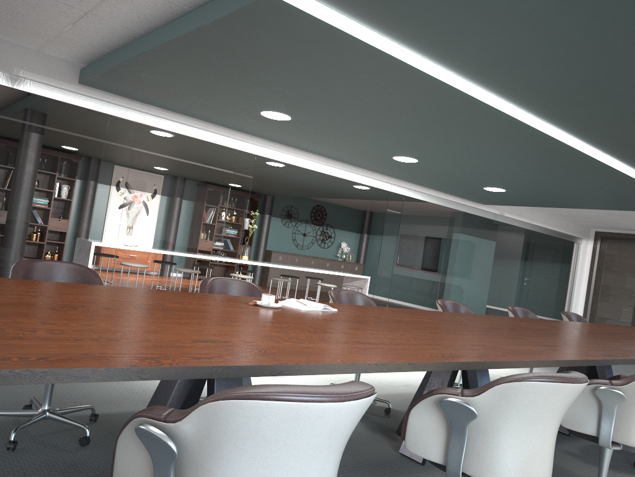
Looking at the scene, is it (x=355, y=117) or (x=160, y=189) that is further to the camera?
(x=160, y=189)

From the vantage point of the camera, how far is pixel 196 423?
103cm

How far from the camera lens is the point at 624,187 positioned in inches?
204

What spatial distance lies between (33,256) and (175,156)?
1.49m

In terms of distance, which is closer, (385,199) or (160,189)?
(160,189)

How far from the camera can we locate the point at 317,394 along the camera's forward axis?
1.01m

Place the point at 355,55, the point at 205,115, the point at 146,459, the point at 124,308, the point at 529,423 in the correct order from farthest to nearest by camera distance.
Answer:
the point at 205,115 → the point at 355,55 → the point at 124,308 → the point at 529,423 → the point at 146,459

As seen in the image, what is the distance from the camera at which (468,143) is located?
4.36m

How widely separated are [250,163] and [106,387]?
2.92 meters

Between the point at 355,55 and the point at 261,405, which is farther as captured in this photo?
the point at 355,55

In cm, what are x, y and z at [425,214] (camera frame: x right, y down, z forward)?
(146, -32, 741)

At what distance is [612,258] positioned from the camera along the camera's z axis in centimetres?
996

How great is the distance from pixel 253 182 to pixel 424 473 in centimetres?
774

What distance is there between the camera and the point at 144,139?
16.1 feet

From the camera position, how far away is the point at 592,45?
7.53ft

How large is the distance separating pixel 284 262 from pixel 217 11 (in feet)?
33.6

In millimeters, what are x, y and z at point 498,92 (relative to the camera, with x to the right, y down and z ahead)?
(1010, -810, 3062)

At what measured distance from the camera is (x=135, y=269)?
16.3ft

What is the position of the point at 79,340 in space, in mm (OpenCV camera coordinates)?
(-586, 250, 1355)

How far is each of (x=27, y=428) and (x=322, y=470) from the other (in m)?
1.98

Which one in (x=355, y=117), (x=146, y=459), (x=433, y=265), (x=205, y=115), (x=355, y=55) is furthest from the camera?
(x=433, y=265)

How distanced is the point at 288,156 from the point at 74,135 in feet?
7.10

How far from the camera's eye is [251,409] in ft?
3.21
